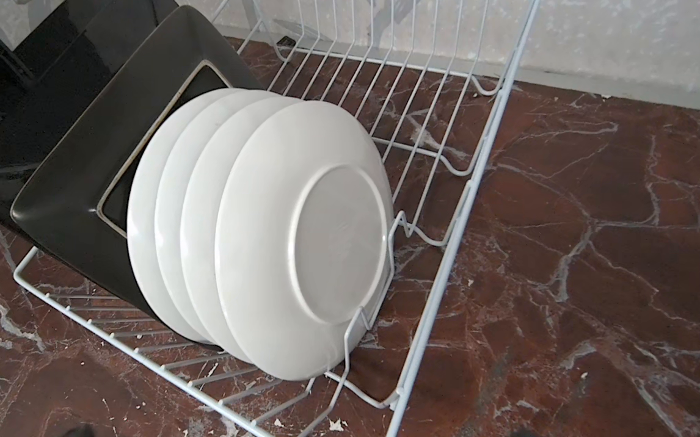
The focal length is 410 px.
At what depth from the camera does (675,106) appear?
456 mm

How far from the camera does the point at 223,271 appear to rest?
24.8 cm

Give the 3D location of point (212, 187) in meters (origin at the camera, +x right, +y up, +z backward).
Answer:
(-0.090, 0.019, -0.257)

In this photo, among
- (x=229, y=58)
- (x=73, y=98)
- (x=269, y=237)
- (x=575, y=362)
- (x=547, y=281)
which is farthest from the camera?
(x=547, y=281)

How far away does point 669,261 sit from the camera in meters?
0.384

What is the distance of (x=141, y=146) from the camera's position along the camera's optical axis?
27.0 centimetres

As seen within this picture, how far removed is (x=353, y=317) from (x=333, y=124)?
0.135m

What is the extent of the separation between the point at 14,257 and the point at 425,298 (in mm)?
504

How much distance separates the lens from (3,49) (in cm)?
26.0

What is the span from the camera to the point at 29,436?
1.209 ft

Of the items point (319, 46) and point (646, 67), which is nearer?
point (646, 67)

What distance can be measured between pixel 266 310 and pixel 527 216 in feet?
0.902

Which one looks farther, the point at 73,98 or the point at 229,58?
the point at 229,58

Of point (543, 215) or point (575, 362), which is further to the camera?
point (543, 215)

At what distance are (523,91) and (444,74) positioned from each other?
9.0 cm

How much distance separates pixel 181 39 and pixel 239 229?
0.500 feet

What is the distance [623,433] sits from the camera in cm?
32.9

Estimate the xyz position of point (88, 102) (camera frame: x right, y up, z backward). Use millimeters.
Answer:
(-200, 83, -288)

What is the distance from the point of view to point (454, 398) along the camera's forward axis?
13.78 inches

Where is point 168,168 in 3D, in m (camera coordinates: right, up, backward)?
(-0.124, 0.032, -0.265)

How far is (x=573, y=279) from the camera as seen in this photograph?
38.5 centimetres

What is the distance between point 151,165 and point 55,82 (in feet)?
0.337

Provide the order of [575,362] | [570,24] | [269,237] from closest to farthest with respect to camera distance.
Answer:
[269,237], [575,362], [570,24]
